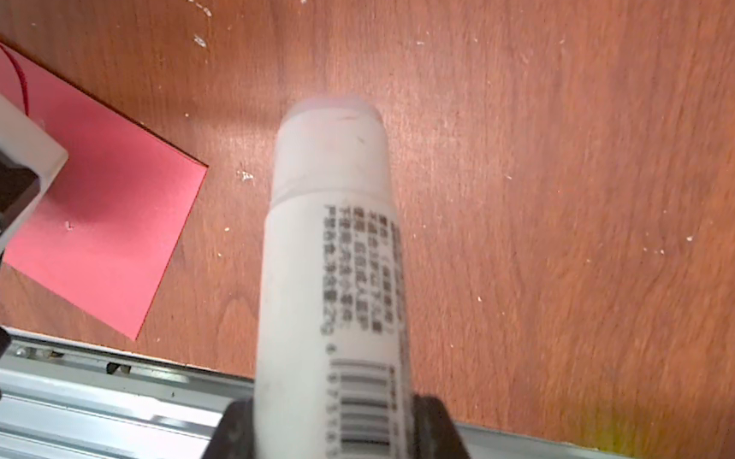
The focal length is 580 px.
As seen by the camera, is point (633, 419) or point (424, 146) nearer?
point (424, 146)

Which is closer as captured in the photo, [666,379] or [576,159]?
[576,159]

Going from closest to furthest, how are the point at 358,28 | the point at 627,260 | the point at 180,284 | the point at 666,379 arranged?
the point at 358,28
the point at 627,260
the point at 666,379
the point at 180,284

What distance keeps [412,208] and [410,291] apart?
1.44 inches

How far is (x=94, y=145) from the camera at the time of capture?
0.242 m

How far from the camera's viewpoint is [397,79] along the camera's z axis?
201 millimetres

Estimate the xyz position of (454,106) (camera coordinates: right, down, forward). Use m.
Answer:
(0.030, -0.042, 0.202)

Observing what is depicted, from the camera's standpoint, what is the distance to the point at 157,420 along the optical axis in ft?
1.059

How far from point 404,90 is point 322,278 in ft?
0.420

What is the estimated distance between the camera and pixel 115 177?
248 millimetres

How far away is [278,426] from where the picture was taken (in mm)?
81

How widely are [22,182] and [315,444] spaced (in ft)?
0.427

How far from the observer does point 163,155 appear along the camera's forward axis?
0.238m

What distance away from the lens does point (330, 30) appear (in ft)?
0.645

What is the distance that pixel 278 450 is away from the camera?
0.262 feet

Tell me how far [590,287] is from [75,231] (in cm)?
22.4

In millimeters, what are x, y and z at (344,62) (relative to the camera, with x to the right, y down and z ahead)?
(-9, -57, 202)

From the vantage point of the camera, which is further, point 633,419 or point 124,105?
point 633,419

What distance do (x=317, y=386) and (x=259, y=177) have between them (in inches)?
6.36

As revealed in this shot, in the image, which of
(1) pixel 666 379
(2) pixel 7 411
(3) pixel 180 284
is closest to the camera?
(1) pixel 666 379

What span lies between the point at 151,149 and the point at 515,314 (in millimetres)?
161

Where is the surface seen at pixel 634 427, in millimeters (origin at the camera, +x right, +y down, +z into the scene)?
(107, 71, 257)

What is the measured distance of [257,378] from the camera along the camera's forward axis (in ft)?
0.288
